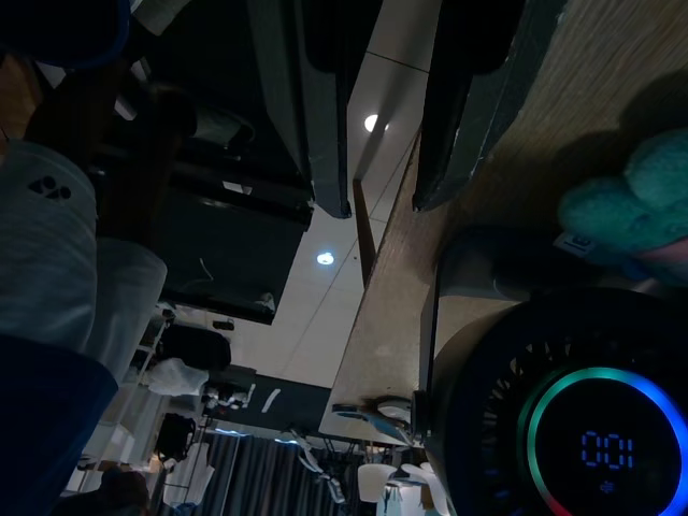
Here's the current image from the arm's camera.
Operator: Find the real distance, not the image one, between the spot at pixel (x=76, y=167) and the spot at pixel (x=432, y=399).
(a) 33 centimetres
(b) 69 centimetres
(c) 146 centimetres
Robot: (b)
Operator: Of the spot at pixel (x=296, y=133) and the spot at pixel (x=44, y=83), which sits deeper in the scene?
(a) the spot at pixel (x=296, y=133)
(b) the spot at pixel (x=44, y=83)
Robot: (b)
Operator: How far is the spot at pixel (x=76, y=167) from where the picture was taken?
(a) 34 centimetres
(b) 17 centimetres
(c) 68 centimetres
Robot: (c)
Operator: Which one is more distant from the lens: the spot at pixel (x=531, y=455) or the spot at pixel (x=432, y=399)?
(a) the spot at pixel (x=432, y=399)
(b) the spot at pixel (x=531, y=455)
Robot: (a)
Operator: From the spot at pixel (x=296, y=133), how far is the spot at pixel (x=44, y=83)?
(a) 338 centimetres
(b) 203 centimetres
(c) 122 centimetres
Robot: (c)
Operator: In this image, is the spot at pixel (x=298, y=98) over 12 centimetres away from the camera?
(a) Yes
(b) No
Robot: (b)
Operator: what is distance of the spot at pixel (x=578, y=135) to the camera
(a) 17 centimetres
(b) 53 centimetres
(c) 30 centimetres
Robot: (a)
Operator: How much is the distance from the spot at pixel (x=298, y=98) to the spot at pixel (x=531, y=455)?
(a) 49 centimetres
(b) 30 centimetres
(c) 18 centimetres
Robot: (c)
